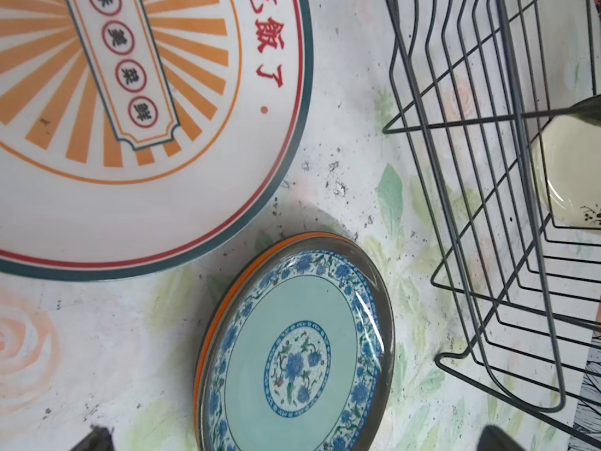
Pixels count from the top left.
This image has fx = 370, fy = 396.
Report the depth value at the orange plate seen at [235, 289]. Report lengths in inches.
7.2 inches
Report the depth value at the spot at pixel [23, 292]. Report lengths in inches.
5.9 inches
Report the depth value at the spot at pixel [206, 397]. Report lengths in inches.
6.6 inches
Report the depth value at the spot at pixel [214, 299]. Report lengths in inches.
8.0 inches
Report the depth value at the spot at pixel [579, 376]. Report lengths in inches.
24.9 inches
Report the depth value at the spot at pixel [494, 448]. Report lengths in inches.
3.5 inches
